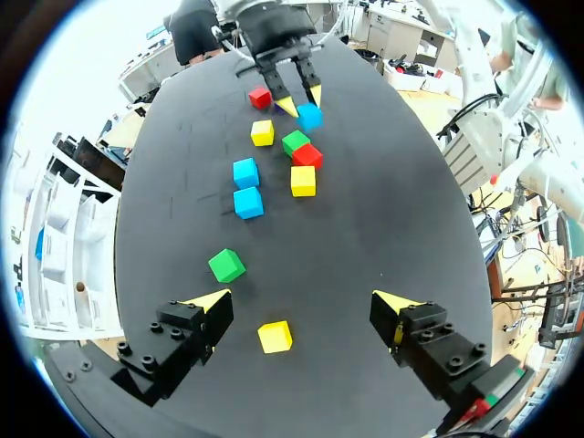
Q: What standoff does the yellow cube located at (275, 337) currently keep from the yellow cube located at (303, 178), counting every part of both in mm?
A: 160
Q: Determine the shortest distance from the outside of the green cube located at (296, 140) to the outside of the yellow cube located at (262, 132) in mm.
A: 26
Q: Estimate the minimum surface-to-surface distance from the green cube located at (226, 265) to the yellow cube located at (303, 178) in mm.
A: 105
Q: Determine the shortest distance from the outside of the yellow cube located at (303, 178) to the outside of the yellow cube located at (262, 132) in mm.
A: 76
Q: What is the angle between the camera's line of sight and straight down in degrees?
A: 19
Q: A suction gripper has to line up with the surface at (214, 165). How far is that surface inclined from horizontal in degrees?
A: 0
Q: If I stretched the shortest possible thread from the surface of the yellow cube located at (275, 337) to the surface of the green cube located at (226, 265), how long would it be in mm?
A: 66
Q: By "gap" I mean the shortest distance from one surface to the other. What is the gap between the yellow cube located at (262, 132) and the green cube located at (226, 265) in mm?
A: 171
